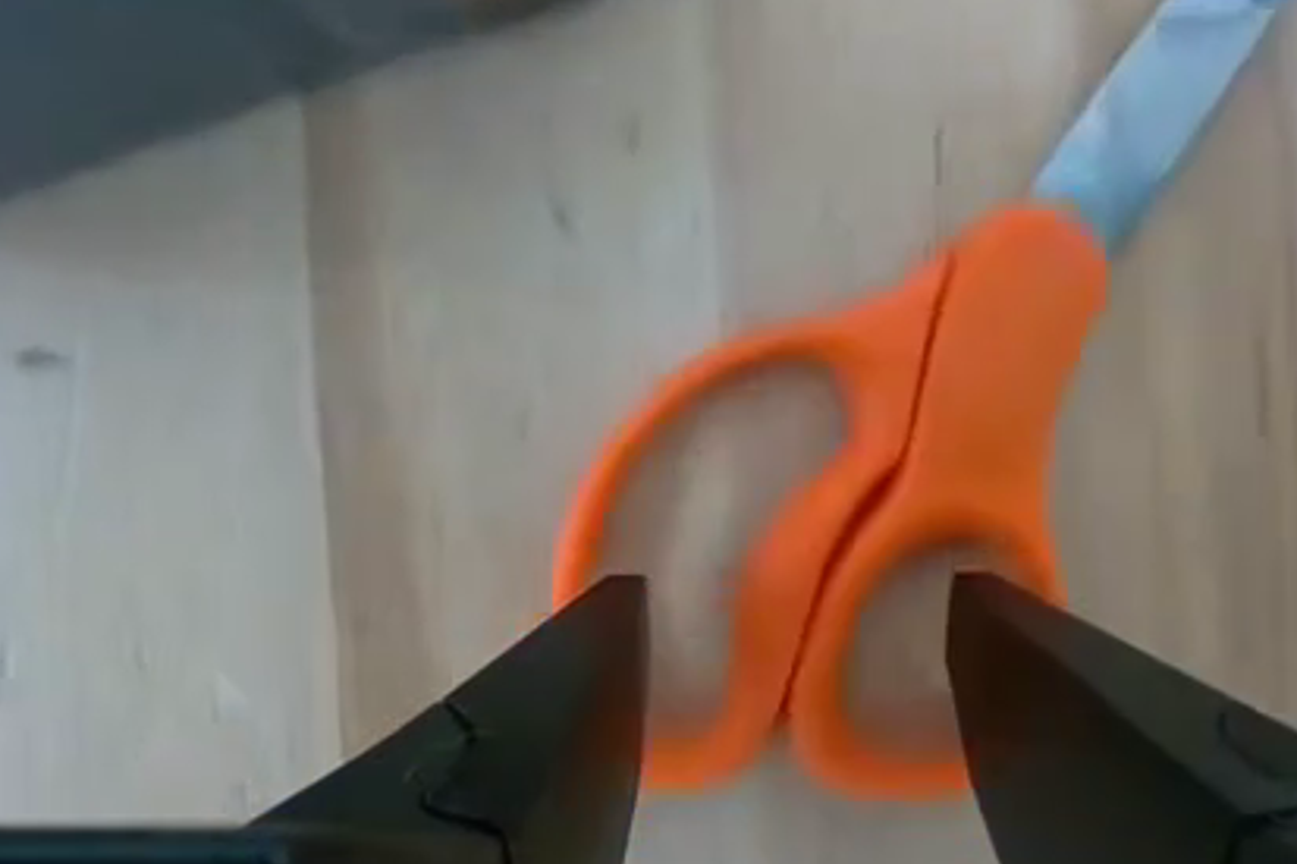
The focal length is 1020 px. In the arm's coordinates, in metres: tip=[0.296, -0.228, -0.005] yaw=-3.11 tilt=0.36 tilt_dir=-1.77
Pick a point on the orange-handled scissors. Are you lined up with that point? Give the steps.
Orange-handled scissors: pixel (862, 535)
Going straight down, the gripper lands at: (802, 608)
Offset right in the picture ≈ 0.006 m
Offset up in the picture ≈ 0.008 m
Picture right, in the arm's axes = (cos(yaw), sin(yaw)) = (cos(-3.11), sin(-3.11)) = (-1.000, -0.032)
Picture up, in the arm's axes = (-sin(yaw), cos(yaw)) = (0.032, -1.000)
Move = offset right × picture right + offset up × picture up = 0.006 × (-1.000, -0.032) + 0.008 × (0.032, -1.000) = (-0.006, -0.008) m
New position = tip + move = (0.296, -0.228) + (-0.006, -0.008) = (0.290, -0.236) m
Distance to move = √((-0.006)² + (-0.008)²) = 0.010 m
Lined up (within 0.02 m)? 0.010 < 0.02, so yes
